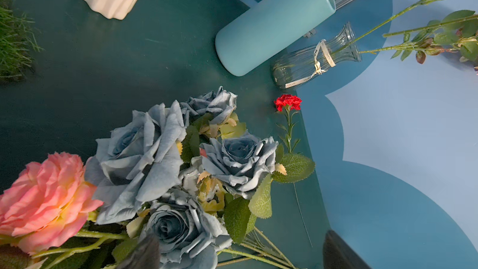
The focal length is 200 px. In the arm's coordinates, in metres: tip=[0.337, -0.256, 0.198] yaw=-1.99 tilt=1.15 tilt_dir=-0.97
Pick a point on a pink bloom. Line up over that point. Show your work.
Pink bloom: pixel (41, 210)
Going straight down, the gripper lands at: (128, 227)
Error right in the picture ≈ -0.060 m
Error up in the picture ≈ 0.013 m
Picture right, in the arm's axes = (cos(yaw), sin(yaw)) = (cos(-1.99), sin(-1.99)) = (-0.407, -0.913)
Picture up, in the arm's axes = (-sin(yaw), cos(yaw)) = (0.913, -0.407)
Move = error right × picture right + error up × picture up = -0.060 × (-0.407, -0.913) + 0.013 × (0.913, -0.407) = (0.036, 0.049) m
Target = tip + move = (0.337, -0.256) + (0.036, 0.049) = (0.373, -0.207) m
Length of the move = √(0.036² + 0.049²) = 0.061 m
Lined up before moving (within 0.02 m)? 0.061 ≥ 0.02, so no
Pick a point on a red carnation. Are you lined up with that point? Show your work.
Red carnation: pixel (291, 100)
Going straight down, the gripper lands at: (128, 227)
Error right in the picture ≈ 0.333 m
Error up in the picture ≈ 0.255 m
Picture right, in the arm's axes = (cos(yaw), sin(yaw)) = (cos(-1.99), sin(-1.99)) = (-0.407, -0.913)
Picture up, in the arm's axes = (-sin(yaw), cos(yaw)) = (0.913, -0.407)
Move = error right × picture right + error up × picture up = 0.333 × (-0.407, -0.913) + 0.255 × (0.913, -0.407) = (0.097, -0.408) m
Target = tip + move = (0.337, -0.256) + (0.097, -0.408) = (0.434, -0.664) m
Length of the move = √(0.097² + (-0.408)²) = 0.419 m
Lined up (within 0.02 m)? 0.419 ≥ 0.02, so no
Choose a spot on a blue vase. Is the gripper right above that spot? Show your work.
Blue vase: pixel (262, 32)
Going straight down, the gripper lands at: (128, 227)
Error right in the picture ≈ 0.132 m
Error up in the picture ≈ 0.273 m
Picture right, in the arm's axes = (cos(yaw), sin(yaw)) = (cos(-1.99), sin(-1.99)) = (-0.407, -0.913)
Picture up, in the arm's axes = (-sin(yaw), cos(yaw)) = (0.913, -0.407)
Move = error right × picture right + error up × picture up = 0.132 × (-0.407, -0.913) + 0.273 × (0.913, -0.407) = (0.196, -0.232) m
Target = tip + move = (0.337, -0.256) + (0.196, -0.232) = (0.533, -0.488) m
Length of the move = √(0.196² + (-0.232)²) = 0.304 m
Lined up (within 0.02 m)? 0.304 ≥ 0.02, so no
